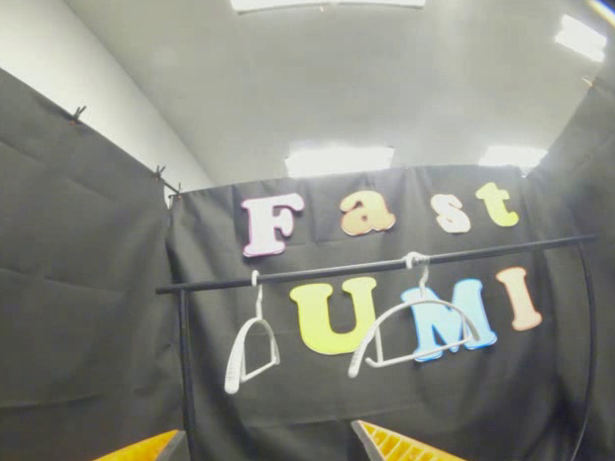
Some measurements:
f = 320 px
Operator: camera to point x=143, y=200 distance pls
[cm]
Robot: Roughly 124.4 centimeters.
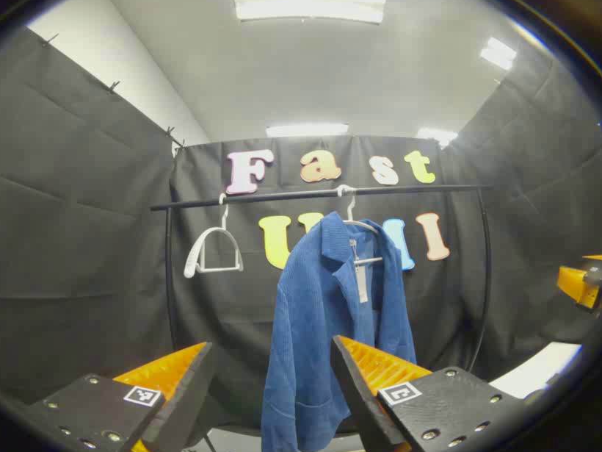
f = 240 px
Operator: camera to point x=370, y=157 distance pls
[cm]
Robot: Roughly 138.5 centimeters.
